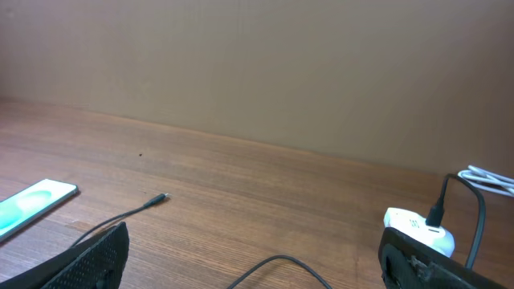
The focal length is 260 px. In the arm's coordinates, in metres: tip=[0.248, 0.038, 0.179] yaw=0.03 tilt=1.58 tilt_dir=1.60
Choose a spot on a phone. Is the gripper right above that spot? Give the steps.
Phone: at (34, 206)
Spot straight below the gripper: below the image
Error right in the image ≈ -0.299 m
Error up in the image ≈ 0.224 m
Image right, in the arm's axes = (cos(yaw), sin(yaw)) = (cos(0.03), sin(0.03)) = (1.000, 0.030)
Image up, in the arm's axes = (-sin(yaw), cos(yaw)) = (-0.030, 1.000)
Move = error right × image right + error up × image up = -0.299 × (1.000, 0.030) + 0.224 × (-0.030, 1.000) = (-0.306, 0.215) m
Target = tip + move = (0.248, 0.038) + (-0.306, 0.215) = (-0.058, 0.253) m
Length of the move = √((-0.306)² + 0.215²) = 0.374 m
Lined up (within 0.02 m)? 0.374 ≥ 0.02, so no
